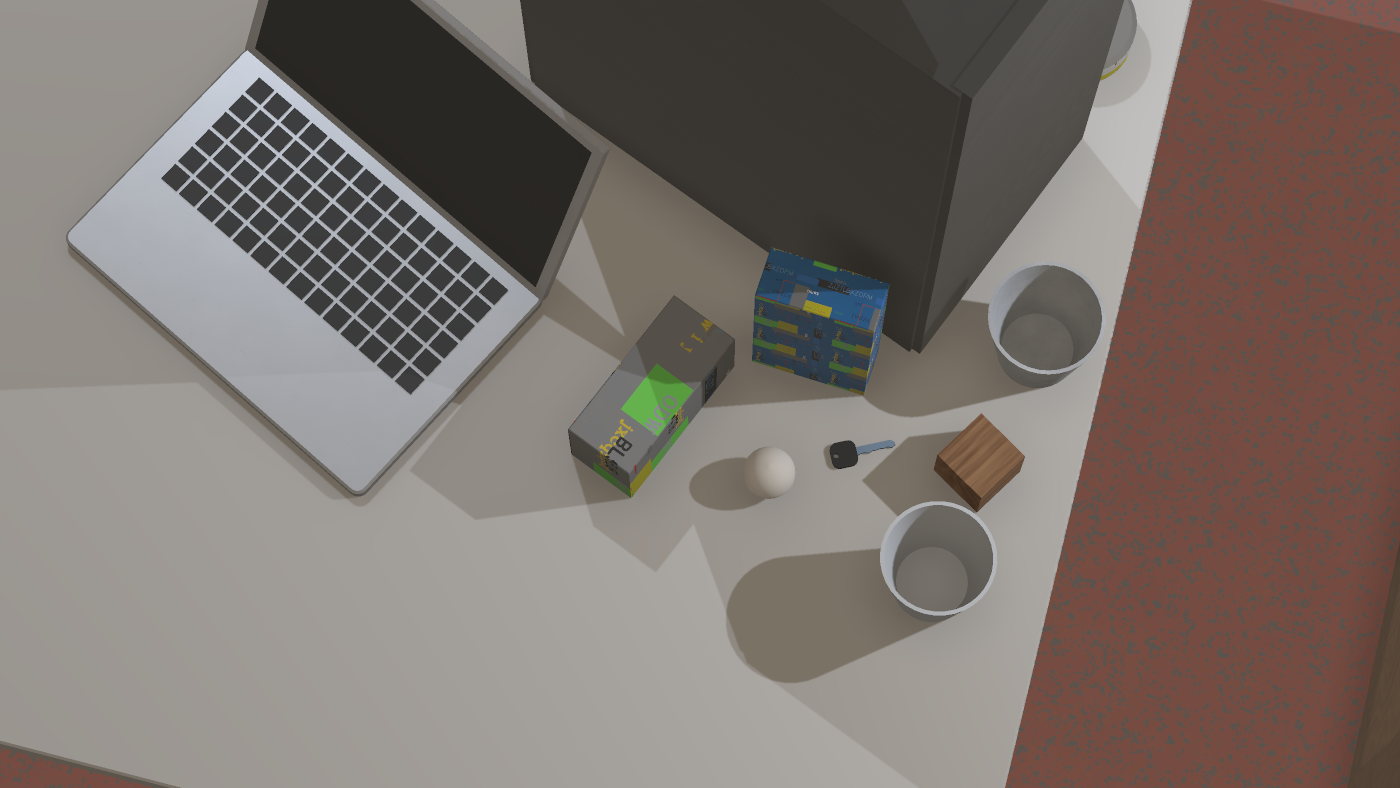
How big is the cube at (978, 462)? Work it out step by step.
Actual size ≈ 5.5 cm
Edge pixels: (952, 488), (1004, 437)
Apparent size = √((1004 − 952)² + (488 − 437)²) = 73 px
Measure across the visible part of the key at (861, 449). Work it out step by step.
Actual size ≈ 5.0 cm
Edge pixels: (831, 457), (894, 442)
Apparent size = √((894 − 831)² + (457 − 442)²) = 65 px
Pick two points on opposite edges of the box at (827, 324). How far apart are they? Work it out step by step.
Actual size ≈ 9.4 cm
Edge pixels: (755, 302), (879, 340)
Apparent size = √((879 − 755)² + (340 − 302)²) = 130 px
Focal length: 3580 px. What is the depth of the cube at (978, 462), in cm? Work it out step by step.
Depth = focal length × actual size / apparent size = 3580 × 5.5 / 73 = 269.7 cm
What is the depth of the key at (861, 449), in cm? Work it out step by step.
Depth = focal length × actual size / apparent size = 3580 × 5.0 / 65 = 275.4 cm
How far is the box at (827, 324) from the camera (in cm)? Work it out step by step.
Depth = focal length × actual size / apparent size = 3580 × 9.4 / 130 = 258.9 cm
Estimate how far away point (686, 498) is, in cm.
272.5
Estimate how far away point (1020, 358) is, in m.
2.750
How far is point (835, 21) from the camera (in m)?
2.237
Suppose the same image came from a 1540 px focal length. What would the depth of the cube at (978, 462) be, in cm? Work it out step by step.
Depth = focal length × actual size / apparent size = 1540 × 5.5 / 73 = 116.0 cm
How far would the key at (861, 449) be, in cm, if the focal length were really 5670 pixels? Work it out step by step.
Depth = focal length × actual size / apparent size = 5670 × 5.0 / 65 = 436.2 cm
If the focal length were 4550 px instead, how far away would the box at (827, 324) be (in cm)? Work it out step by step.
Depth = focal length × actual size / apparent size = 4550 × 9.4 / 130 = 329.0 cm
